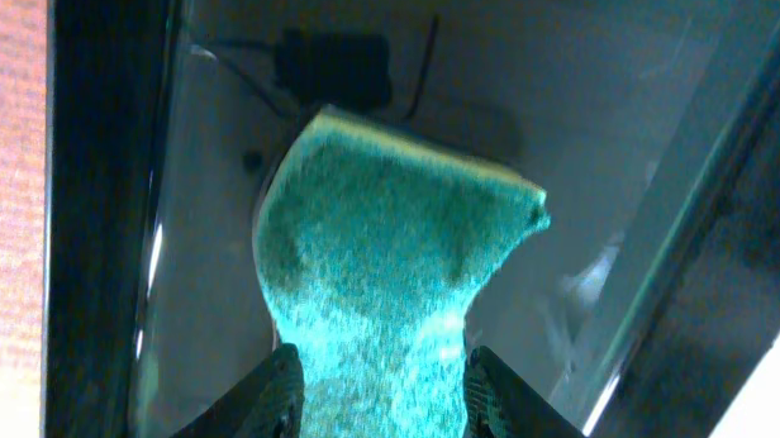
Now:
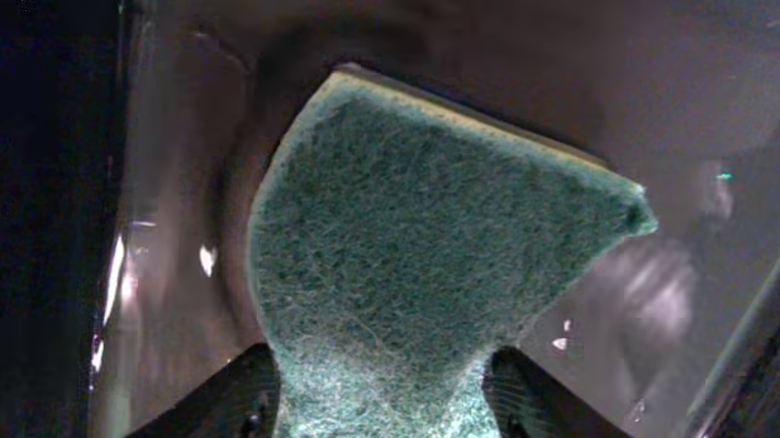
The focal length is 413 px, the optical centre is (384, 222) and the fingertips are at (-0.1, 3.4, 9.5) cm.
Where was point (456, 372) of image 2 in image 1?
[411, 332]
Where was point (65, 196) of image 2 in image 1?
[125, 205]
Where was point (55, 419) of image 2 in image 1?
[109, 373]
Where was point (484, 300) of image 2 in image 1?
[428, 280]
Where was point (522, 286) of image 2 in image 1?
[458, 270]
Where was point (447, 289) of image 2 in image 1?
[400, 271]
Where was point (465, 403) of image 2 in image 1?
[420, 359]
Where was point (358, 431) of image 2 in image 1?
[340, 378]
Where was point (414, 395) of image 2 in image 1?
[379, 348]
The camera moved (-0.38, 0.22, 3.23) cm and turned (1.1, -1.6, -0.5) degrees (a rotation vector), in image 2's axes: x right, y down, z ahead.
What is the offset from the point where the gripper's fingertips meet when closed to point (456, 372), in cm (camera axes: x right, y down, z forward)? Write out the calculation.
Same point in image 1: (411, 332)
Lens distortion: small
Corrected for the turn = (411, 332) rotated by (-1.1, 1.6, 0.5) degrees = (422, 341)
Shift in x = 422 − 456 = -34 px
Pixels from centre = 422 − 384 = 38 px
Depth = (focal length × move right − pixels from centre × move ahead) ÷ shift = (413 × (-0.38) − 38 × 3.23) ÷ (-34) = (-156.94 − 122.74) ÷ (-34) = -279.68 ÷ (-34) = 8.2 cm
Right of the camera = (x − centre x) × depth ÷ focal length = (456 − 384) × 8.2 ÷ 413 = 1.4 cm
Down from the camera = (y − centre y) × depth ÷ focal length = (372 − 222) × 8.2 ÷ 413 = 3.0 cm
Offset = (right, down, depth) − fingertips = (1.4, 3.0, 8.2) − (-0.1, 3.4, 9.5) = (1.5, -0.4, -1.3) cm
Between the fingers? yes
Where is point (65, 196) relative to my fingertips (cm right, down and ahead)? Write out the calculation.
Same point in image 1: (125, 205)
Lens distortion: small
Corrected for the turn = (125, 205) rotated by (-1.1, 1.6, 0.5) degrees = (141, 211)
Shift in x = 141 − 65 = 76 px
Pixels from centre = 141 − 384 = -243 px
Depth = (focal length × move right − pixels from centre × move ahead) ÷ shift = (413 × (-0.38) − (-243) × 3.23) ÷ 76 = (-156.94 − (-784.89)) ÷ 76 = 627.95 ÷ 76 = 8.3 cm
Right of the camera = (x − centre x) × depth ÷ focal length = (65 − 384) × 8.3 ÷ 413 = -6.4 cm
Down from the camera = (y − centre y) × depth ÷ focal length = (196 − 222) × 8.3 ÷ 413 = -0.5 cm
Offset = (right, down, depth) − fingertips = (-6.4, -0.5, 8.3) − (-0.1, 3.4, 9.5) = (-6.3, -3.9, -1.2) cm
Between the fingers? no
